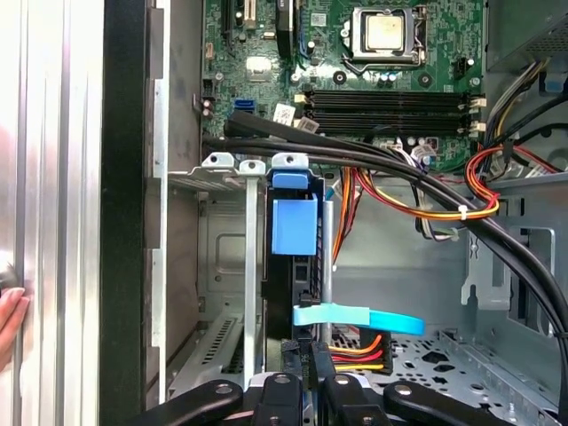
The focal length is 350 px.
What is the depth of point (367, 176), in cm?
25.1
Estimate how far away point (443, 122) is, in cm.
30.2
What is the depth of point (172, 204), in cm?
24.2
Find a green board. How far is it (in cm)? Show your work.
Position in the image: (454, 24)
Endpoints: (204, 67), (481, 67)
Size in pixels = 481 − 204 = 277 px
Actual size ≈ 24.5 cm
Depth = focal length × actual size ÷ size in pixels = 350 × 24.5 ÷ 277 = 31.0 cm
